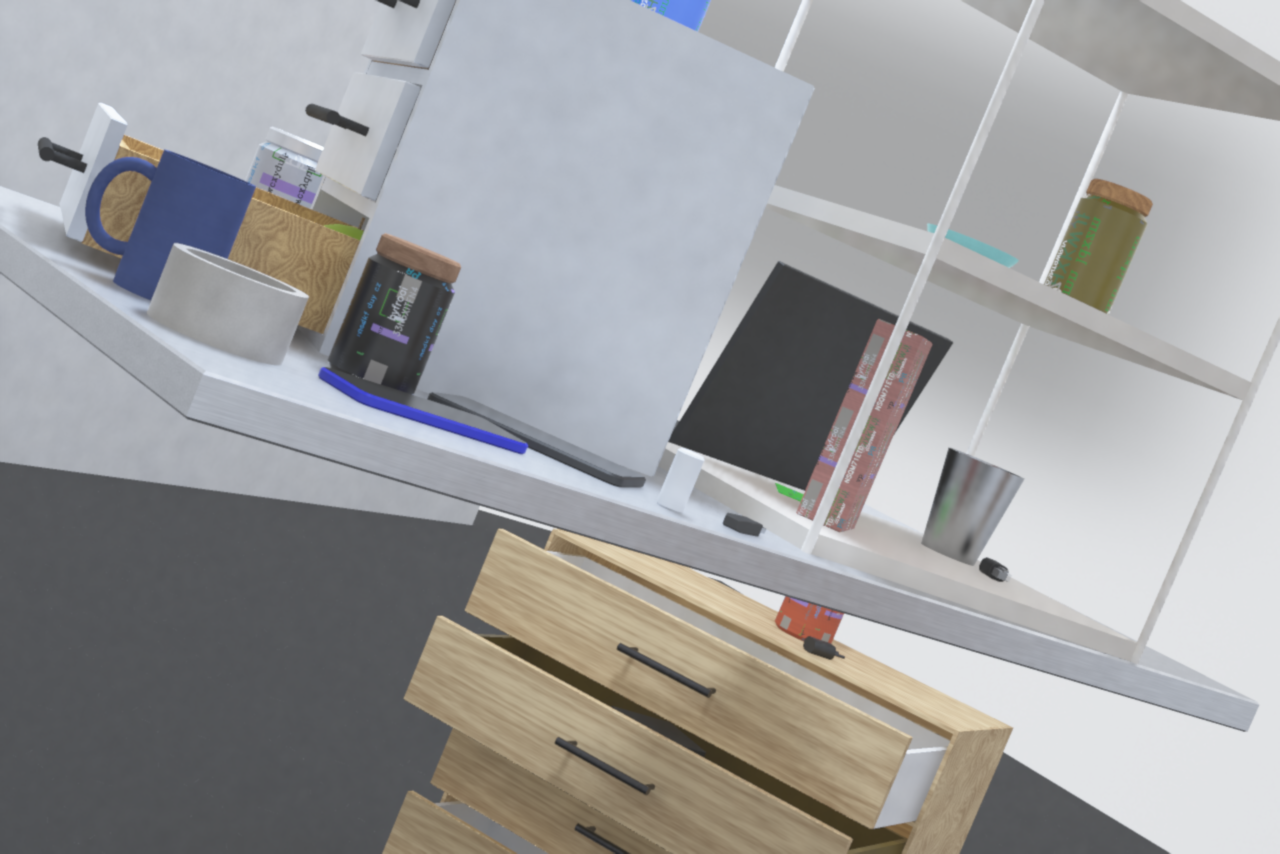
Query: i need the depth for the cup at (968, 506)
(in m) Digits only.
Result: 1.76
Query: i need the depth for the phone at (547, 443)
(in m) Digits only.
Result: 1.42
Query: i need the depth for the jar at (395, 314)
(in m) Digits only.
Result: 1.37
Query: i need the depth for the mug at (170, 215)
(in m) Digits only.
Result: 1.36
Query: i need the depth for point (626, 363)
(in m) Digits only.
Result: 1.55
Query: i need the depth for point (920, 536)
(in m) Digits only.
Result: 1.87
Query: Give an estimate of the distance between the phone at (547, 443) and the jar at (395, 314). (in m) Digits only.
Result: 0.15
